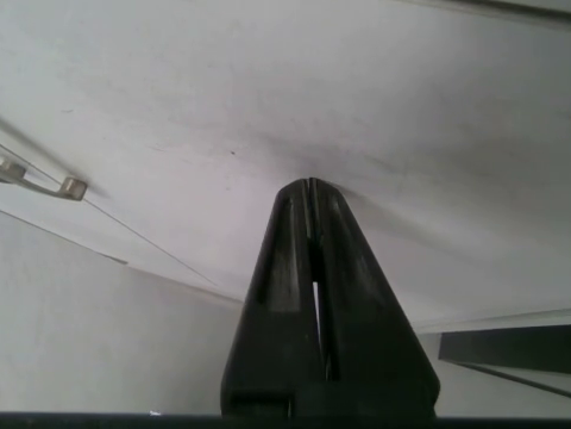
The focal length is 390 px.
[INFO] distance between the surface at [127, 116] and the surface at [531, 362] (mm): 550
[INFO] distance between the surface at [252, 156] and the surface at [181, 144] (mm): 37
[INFO] distance between the surface at [465, 232] and the surface at [522, 344] (mm): 455
[INFO] deeper object, the surface at [252, 156] vs the surface at [531, 362]: surface at [531, 362]
